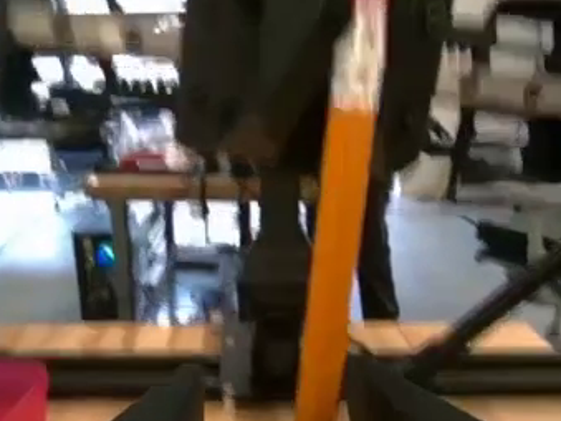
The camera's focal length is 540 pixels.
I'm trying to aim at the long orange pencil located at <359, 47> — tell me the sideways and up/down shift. 1.2 cm right, 6.3 cm up
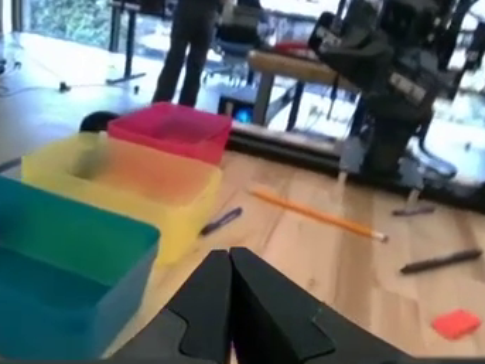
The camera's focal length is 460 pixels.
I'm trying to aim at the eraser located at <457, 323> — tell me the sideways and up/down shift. 24.0 cm right, 20.3 cm down
